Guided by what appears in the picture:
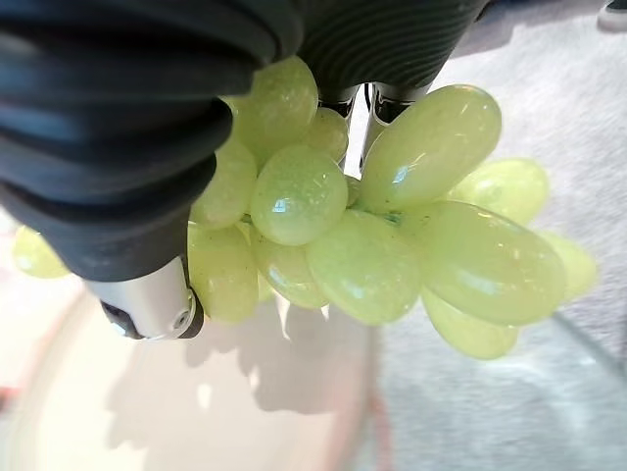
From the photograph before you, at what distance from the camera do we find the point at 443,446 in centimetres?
14.4

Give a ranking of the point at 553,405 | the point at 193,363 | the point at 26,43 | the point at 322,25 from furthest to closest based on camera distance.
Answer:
the point at 193,363 > the point at 553,405 > the point at 322,25 > the point at 26,43

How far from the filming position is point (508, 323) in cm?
8.8

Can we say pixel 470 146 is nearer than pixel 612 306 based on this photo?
Yes

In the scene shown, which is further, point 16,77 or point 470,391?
point 470,391

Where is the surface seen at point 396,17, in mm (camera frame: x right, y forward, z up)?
(23, 74, 56)

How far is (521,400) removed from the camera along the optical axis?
0.467 ft

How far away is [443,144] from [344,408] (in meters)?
0.124

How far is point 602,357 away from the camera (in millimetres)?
139

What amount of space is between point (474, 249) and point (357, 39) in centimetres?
6.4

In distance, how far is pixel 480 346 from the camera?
9.8 cm

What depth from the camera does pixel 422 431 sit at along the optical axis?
149 millimetres

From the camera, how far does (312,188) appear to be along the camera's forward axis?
0.086 meters

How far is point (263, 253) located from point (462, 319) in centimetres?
6.4

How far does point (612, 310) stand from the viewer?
5.72 inches

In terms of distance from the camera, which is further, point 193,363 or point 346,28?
point 193,363

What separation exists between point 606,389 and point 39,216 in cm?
20.4

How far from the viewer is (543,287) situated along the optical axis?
8.3 cm

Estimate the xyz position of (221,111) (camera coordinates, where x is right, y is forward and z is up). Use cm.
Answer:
(-1.5, 6.0, 2.7)

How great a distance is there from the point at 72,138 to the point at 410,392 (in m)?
0.166

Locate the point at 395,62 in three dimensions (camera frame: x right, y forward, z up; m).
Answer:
(0.029, 0.092, 0.056)

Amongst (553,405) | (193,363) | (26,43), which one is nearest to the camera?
(26,43)

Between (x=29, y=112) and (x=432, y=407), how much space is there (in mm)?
177
